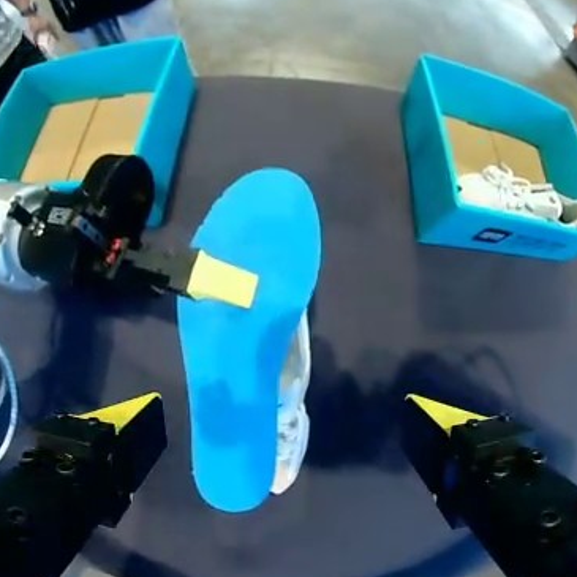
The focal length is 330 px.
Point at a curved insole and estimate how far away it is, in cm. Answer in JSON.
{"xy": [264, 230], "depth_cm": 22.5}
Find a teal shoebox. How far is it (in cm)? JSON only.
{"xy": [446, 89], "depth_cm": 49.6}
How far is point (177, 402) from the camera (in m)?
0.44
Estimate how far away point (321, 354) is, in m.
0.46
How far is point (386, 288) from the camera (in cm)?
48.8
